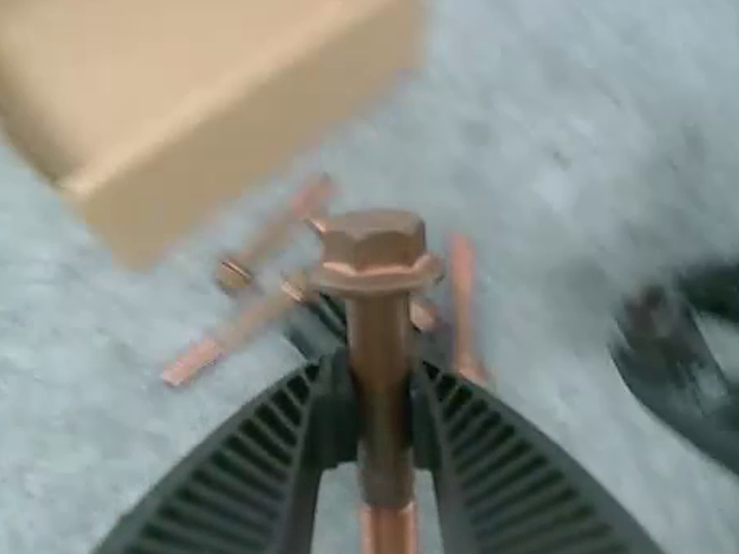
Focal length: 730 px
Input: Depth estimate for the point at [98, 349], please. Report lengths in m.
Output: 0.333 m.
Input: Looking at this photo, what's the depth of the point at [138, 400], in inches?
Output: 12.7 in.
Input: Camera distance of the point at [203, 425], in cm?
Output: 31.6 cm.
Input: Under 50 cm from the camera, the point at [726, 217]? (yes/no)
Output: Yes.
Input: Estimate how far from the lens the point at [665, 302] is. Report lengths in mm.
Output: 204 mm.
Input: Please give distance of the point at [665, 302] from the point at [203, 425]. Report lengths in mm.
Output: 198 mm.
